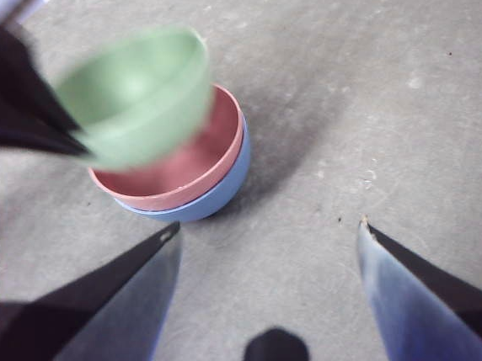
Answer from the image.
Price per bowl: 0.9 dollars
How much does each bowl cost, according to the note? Each bowl costs 0.9 dollars.
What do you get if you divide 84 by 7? Dividing 84 by 7 gives 12.
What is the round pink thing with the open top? It is a bowl.
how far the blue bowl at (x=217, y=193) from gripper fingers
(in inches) 8 inches.
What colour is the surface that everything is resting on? Grey
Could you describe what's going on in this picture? Some colourful bowls are together on a plain, scuffed surface, with one of them blurred and tilted above the others. A dark object reaches in from the left beside the tilted bowl, and the gripper's fingers show at the bottom of the view.
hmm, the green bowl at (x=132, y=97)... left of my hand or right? Left.
